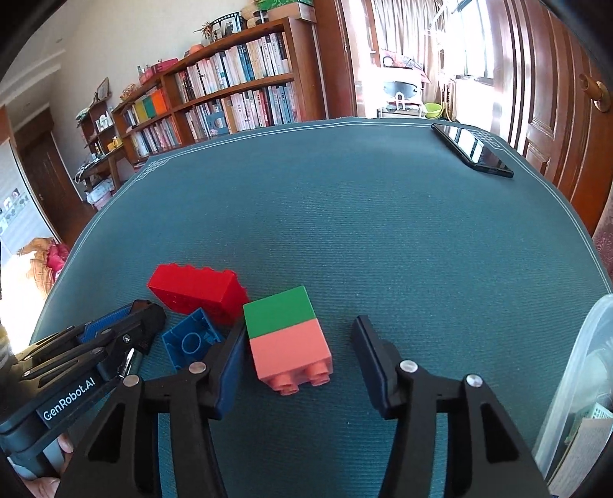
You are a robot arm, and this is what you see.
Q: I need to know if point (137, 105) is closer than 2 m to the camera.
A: yes
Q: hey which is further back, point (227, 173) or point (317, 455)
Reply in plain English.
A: It's point (227, 173).
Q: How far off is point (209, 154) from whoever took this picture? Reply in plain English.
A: Its depth is about 0.349 m.
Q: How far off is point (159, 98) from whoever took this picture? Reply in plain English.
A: Looks like 1.011 m.
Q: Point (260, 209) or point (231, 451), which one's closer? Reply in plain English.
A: That would be point (231, 451).
